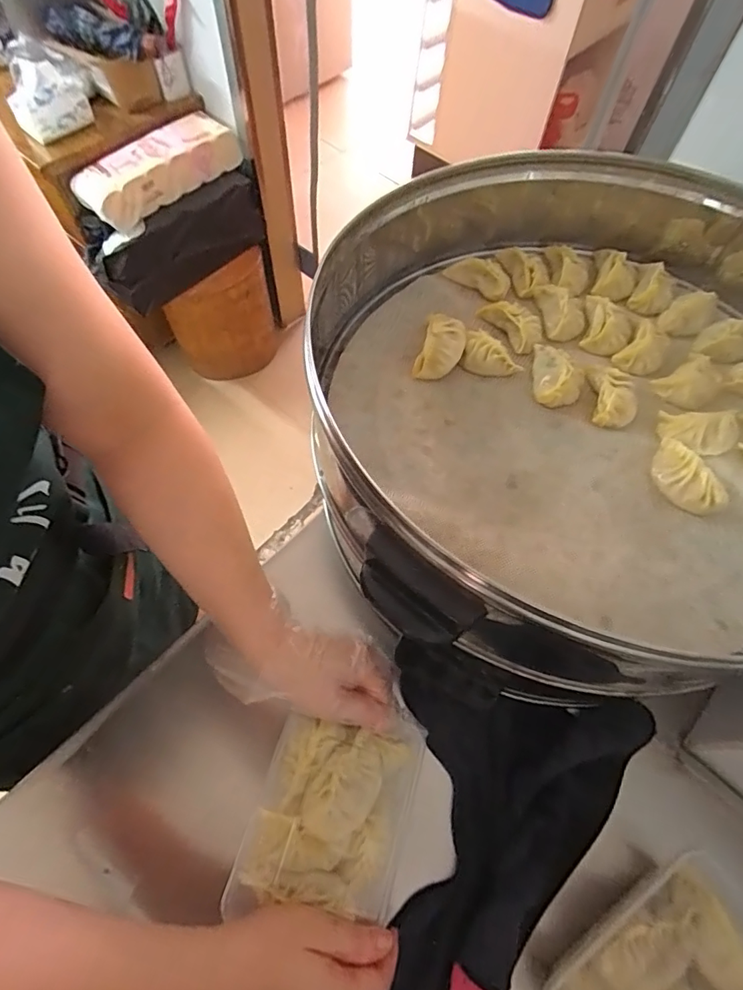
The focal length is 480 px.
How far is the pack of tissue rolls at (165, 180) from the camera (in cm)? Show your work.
Opposite edges: (89, 209), (228, 126)
Real size ≈ 39.1 cm
Size in the image = √((228 − 89)² + (209 − 126)²) = 162 px
Depth = focal length × real size / size in the image = 480 × 39.1 / 162 = 115.9 cm
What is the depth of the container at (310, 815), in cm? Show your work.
Opposite edges: (322, 722), (324, 909)
Real size ≈ 15.0 cm
Size in the image = √((324 − 322)² + (909 − 722)²) = 187 px
Depth = focal length × real size / size in the image = 480 × 15.0 / 187 = 38.5 cm
